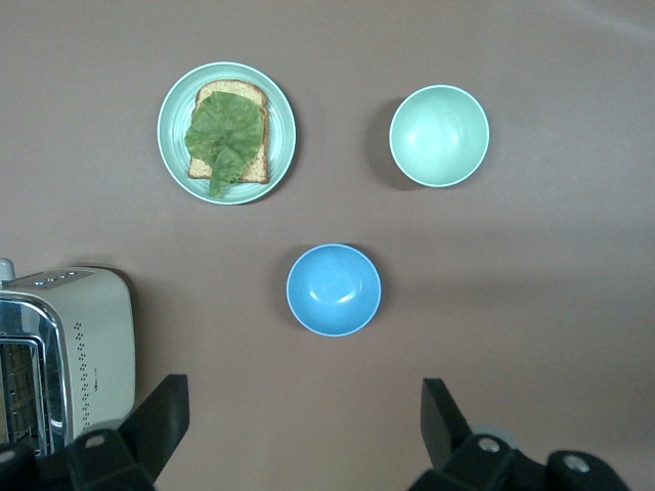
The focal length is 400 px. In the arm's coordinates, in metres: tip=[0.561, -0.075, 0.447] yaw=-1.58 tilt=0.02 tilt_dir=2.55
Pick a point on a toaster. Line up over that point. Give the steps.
Toaster: at (67, 324)
Where the gripper would land: (327, 261)
Gap right in the picture ≈ -0.307 m
Gap up in the picture ≈ -0.051 m
Picture right, in the arm's axes = (cos(yaw), sin(yaw)) = (cos(-1.58), sin(-1.58)) = (-0.009, -1.000)
Picture up, in the arm's axes = (-sin(yaw), cos(yaw)) = (1.000, -0.009)
Move = gap right × picture right + gap up × picture up = -0.307 × (-0.009, -1.000) + (-0.051) × (1.000, -0.009) = (-0.048, 0.307) m
New position = tip + move = (0.561, -0.075) + (-0.048, 0.307) = (0.513, 0.232) m
Length of the move = √((-0.048)² + 0.307²) = 0.311 m
Already lined up (within 0.02 m)? 0.311 ≥ 0.02, so no
